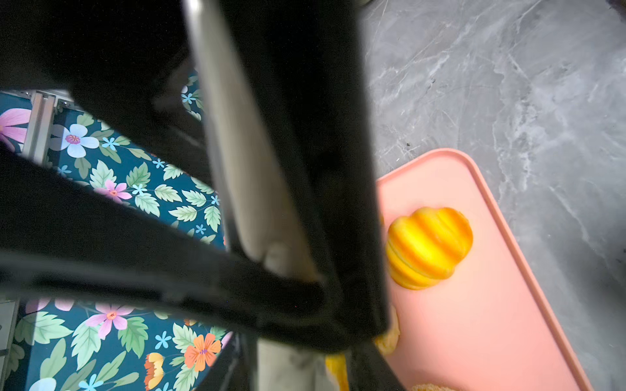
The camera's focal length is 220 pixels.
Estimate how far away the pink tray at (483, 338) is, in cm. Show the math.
True size ≈ 13.7 cm
Edges: (400, 328), (526, 262)
Size in pixels = √((526 − 400)² + (328 − 262)²) = 142 px
Depth = focal length × true size ÷ size in pixels = 220 × 13.7 ÷ 142 = 21.2 cm
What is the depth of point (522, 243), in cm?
18.8
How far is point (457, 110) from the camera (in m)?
0.229
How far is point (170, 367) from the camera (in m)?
0.485
